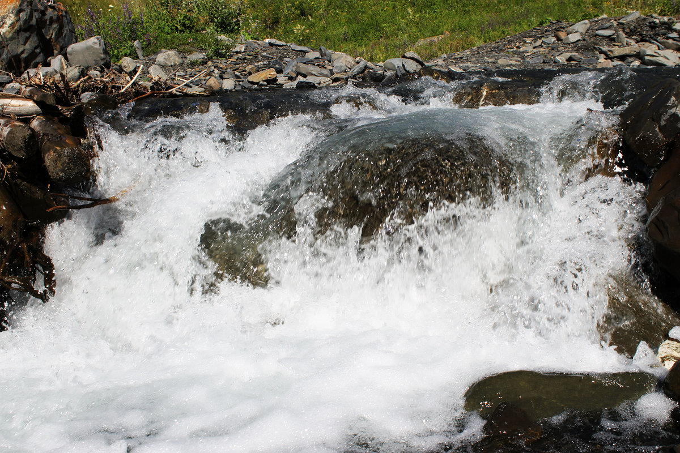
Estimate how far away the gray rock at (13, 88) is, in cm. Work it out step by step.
Endpoints: (3, 88), (21, 88)
Physical span ≈ 25.8 cm
Span in pixels = 21 − 3 = 18 px
Focal length ≈ 410 px
Distance = focal length × physical span ÷ span in pixels = 410 × 25.8 ÷ 18 = 587.7 cm
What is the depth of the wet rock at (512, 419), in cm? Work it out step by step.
Endpoints: (483, 428), (541, 428)
Physical span ≈ 34.8 cm
Span in pixels = 541 − 483 = 58 px
Distance = focal length × physical span ÷ span in pixels = 410 × 34.8 ÷ 58 = 246.0 cm
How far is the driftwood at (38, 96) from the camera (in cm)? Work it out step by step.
Endpoints: (22, 90), (55, 101)
Physical span ≈ 37.4 cm
Span in pixels = √((55 − 22)² + (101 − 90)²) = 35 px
Distance = focal length × physical span ÷ span in pixels = 410 × 37.4 ÷ 35 = 438.1 cm
